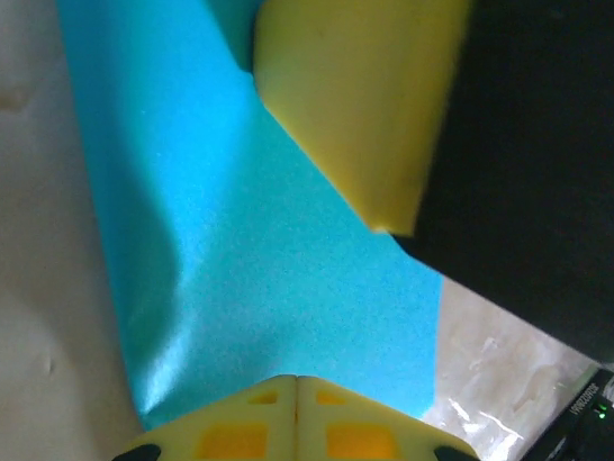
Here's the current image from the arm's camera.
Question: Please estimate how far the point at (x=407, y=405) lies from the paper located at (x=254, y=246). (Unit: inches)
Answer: 4.0 in.

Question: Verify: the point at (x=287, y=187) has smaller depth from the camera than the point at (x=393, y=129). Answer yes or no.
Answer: No.

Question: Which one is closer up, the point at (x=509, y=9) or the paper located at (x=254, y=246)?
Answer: The point at (x=509, y=9).

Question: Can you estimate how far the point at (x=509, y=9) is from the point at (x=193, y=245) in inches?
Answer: 2.3 in.

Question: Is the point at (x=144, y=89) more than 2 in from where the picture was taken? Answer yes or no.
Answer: Yes.

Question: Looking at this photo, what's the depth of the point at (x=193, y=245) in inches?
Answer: 3.1 in.

